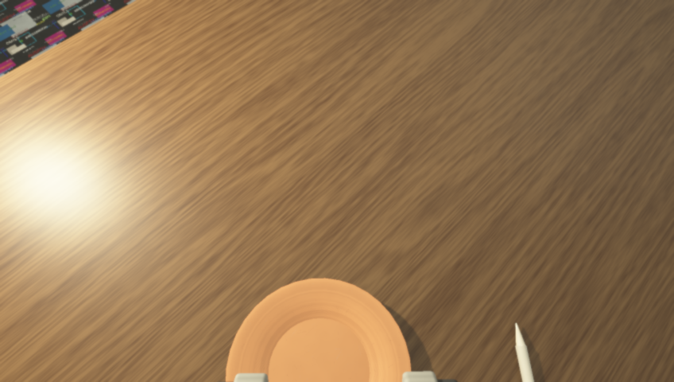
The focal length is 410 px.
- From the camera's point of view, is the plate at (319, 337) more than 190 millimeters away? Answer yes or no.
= Yes
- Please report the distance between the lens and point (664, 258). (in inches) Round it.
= 19
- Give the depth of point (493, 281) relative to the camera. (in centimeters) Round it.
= 45
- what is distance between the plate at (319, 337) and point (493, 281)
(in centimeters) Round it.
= 20
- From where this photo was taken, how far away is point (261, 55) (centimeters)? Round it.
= 52
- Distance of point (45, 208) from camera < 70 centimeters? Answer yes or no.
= Yes
